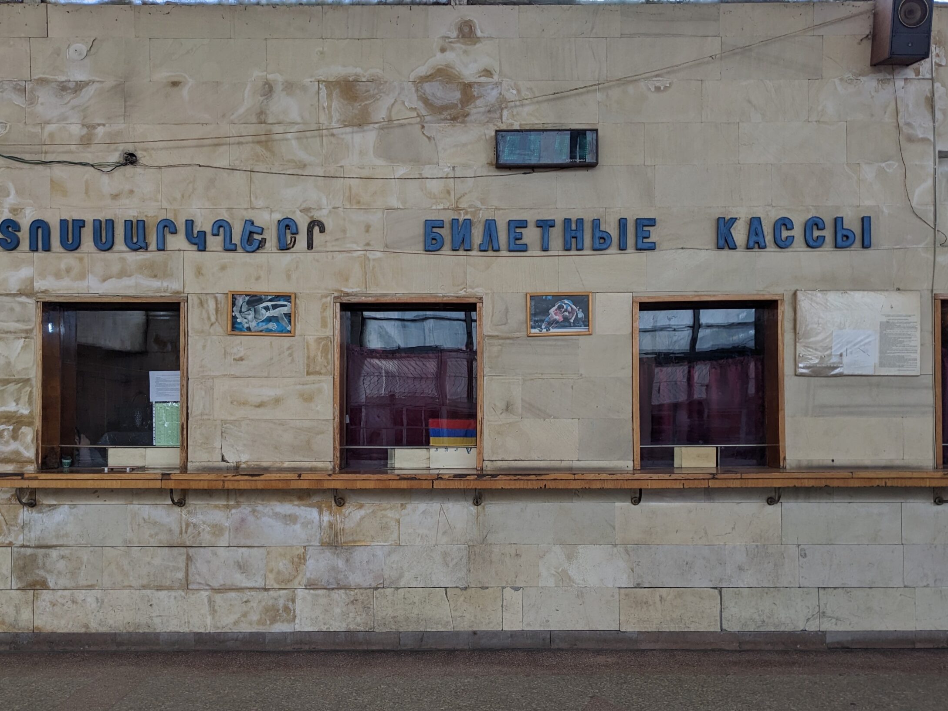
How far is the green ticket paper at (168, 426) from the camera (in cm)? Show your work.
Edges: (166, 402), (166, 446)
Real size ≈ 39.5 cm
Apparent size = 446 − 402 = 44 px
Focal length ≈ 710 px
Depth = focal length × real size / apparent size = 710 × 39.5 / 44 = 637.4 cm
